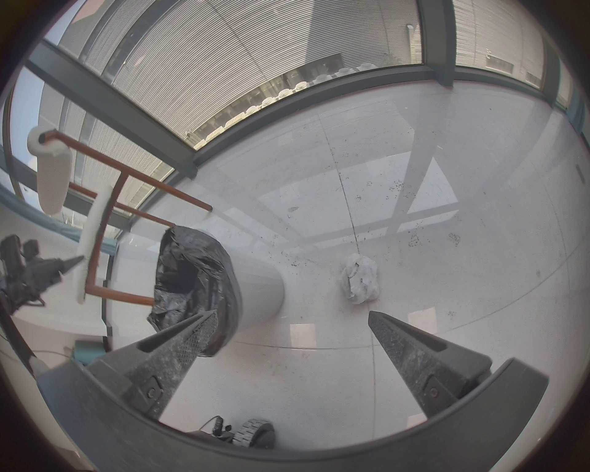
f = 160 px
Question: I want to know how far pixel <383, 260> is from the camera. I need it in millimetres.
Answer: Approximately 350 mm

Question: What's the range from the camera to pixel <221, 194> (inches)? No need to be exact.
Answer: Approximately 27 in

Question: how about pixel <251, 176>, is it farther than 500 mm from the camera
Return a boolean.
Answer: True

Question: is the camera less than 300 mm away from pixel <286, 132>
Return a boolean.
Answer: False

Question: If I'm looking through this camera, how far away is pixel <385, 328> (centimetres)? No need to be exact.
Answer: Approximately 7 cm

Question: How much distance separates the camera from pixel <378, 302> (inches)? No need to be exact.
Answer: Approximately 12 in

